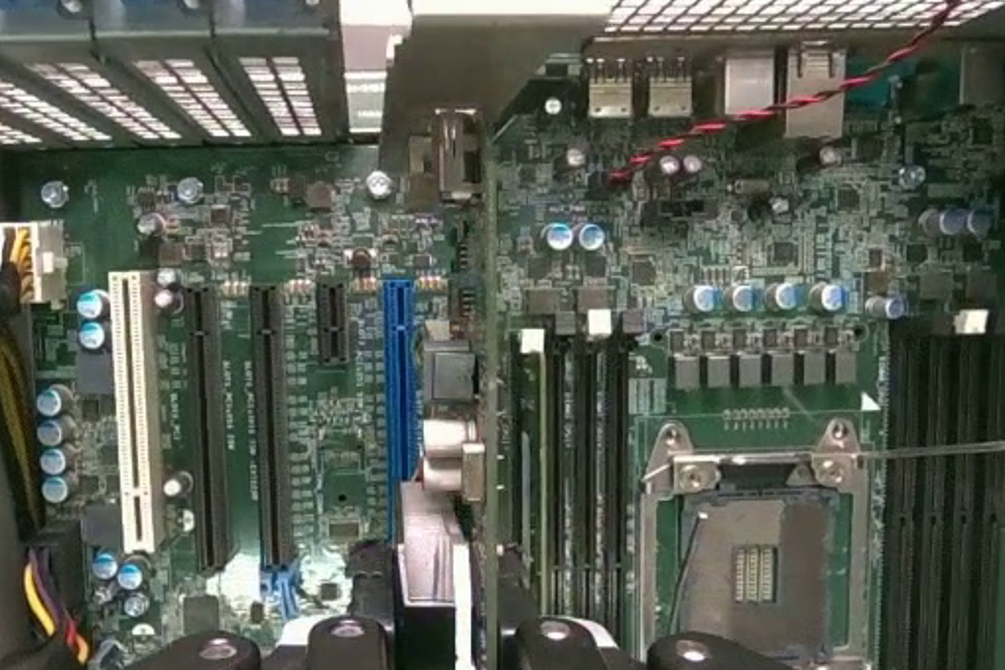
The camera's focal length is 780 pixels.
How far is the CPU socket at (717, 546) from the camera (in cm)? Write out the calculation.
True size ≈ 7.8 cm
Edges: (637, 546), (868, 546)
Size in the image = 868 − 637 = 231 px
Distance = focal length × true size ÷ size in the image = 780 × 7.8 ÷ 231 = 26.3 cm
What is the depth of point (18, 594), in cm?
24.1
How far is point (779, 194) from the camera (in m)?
0.245
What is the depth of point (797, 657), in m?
0.255
